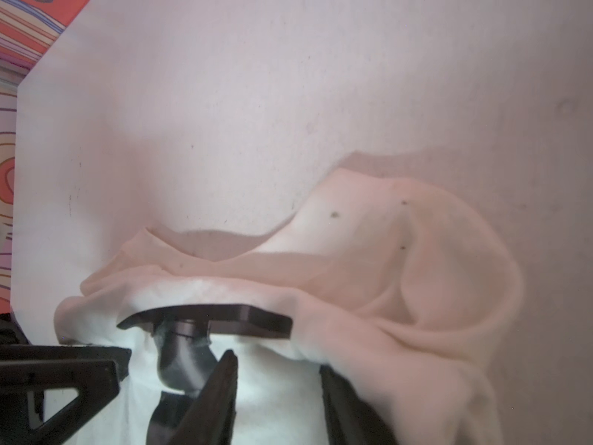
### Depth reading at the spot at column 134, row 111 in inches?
7.6 inches

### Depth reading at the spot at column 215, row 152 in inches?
5.5 inches

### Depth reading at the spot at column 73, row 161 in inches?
10.6 inches

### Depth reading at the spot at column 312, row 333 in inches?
3.5 inches

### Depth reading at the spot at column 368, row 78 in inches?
3.8 inches

